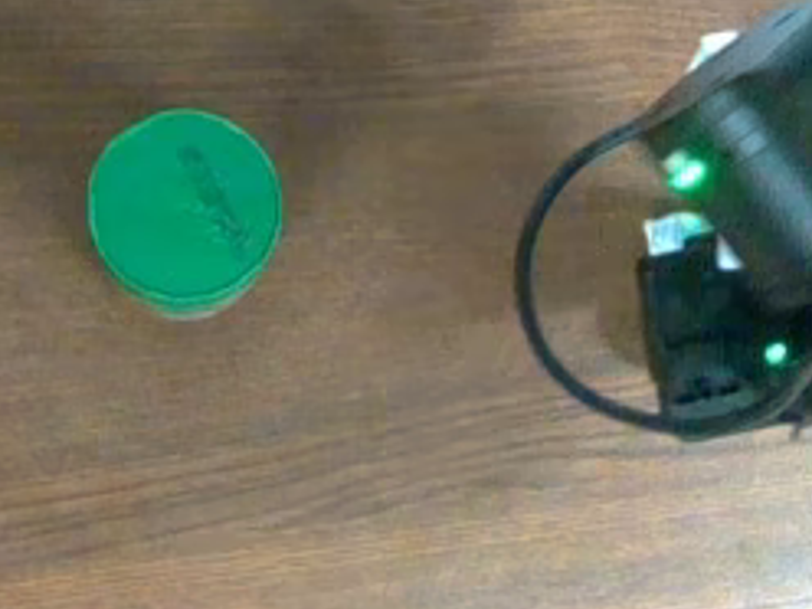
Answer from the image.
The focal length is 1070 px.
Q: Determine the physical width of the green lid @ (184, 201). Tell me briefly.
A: Edge to edge, the green lid @ (184, 201) spans 6.4 cm.
